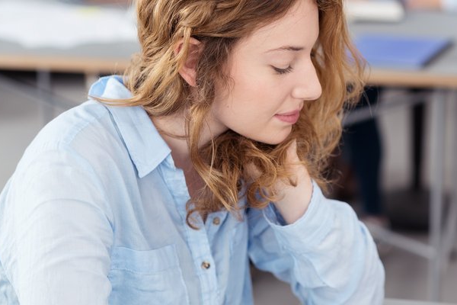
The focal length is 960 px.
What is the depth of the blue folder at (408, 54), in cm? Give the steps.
Edges: (354, 40), (450, 45)
True size ≈ 24.1 cm
Size in the image = √((450 - 354)² + (45 - 40)²) = 96 px
Depth = focal length × true size / size in the image = 960 × 24.1 / 96 = 241.0 cm
